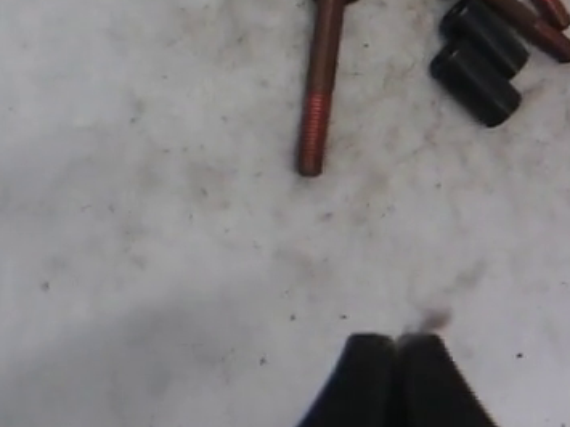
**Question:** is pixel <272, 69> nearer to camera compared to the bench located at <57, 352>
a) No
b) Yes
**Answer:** a

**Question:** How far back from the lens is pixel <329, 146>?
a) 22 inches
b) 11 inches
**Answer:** b

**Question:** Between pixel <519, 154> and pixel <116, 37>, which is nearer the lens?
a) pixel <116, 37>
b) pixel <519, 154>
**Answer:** a

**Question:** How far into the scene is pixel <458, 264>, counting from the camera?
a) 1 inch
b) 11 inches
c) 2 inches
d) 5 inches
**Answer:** b

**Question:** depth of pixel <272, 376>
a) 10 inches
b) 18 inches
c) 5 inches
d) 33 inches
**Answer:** a

